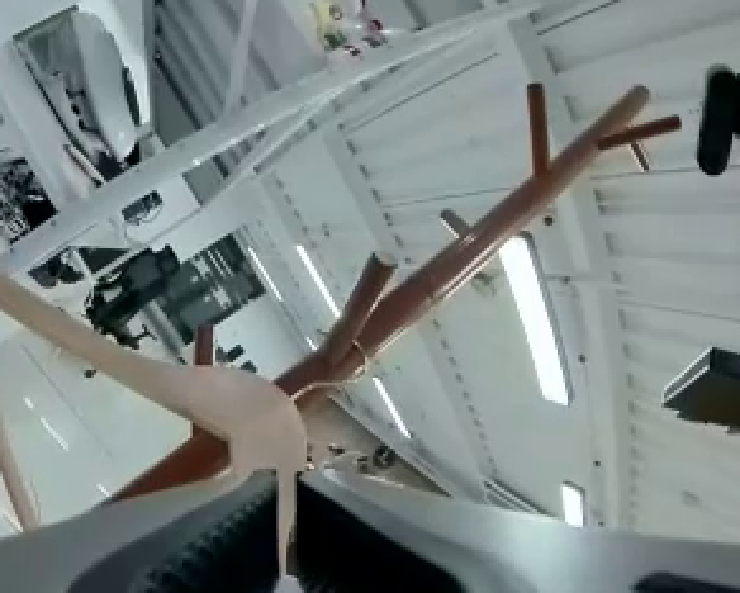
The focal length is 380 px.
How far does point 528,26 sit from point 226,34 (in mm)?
1430

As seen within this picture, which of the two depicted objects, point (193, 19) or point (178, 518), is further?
point (193, 19)

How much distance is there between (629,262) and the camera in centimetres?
193.1

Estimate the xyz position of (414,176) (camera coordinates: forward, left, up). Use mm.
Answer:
(2741, -334, 869)

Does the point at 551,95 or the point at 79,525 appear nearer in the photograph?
the point at 79,525

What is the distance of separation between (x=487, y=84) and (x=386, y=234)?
1.678 meters

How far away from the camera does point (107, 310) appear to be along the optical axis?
7.925 ft

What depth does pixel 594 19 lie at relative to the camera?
133.2cm

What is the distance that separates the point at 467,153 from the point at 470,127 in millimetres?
169

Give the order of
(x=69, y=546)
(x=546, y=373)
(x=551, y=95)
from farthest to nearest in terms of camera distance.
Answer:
(x=546, y=373) > (x=551, y=95) > (x=69, y=546)

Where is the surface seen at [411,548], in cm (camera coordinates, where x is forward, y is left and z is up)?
(6.9, -1.0, -5.0)

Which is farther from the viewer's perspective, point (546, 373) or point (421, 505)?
point (546, 373)

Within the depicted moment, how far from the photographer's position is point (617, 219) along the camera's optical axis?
1.855 meters

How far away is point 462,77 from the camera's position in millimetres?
1939

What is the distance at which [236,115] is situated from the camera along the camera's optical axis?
43.3cm

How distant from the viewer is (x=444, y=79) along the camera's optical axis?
2.026m

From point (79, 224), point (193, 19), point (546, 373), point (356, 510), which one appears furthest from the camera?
point (546, 373)

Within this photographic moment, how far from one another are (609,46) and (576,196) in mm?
695

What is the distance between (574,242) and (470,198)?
762 mm

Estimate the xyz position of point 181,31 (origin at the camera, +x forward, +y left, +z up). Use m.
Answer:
(0.830, 0.481, 0.727)

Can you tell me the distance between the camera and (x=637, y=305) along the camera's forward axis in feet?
6.669

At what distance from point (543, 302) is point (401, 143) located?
4.649 feet

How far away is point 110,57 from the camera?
732 millimetres
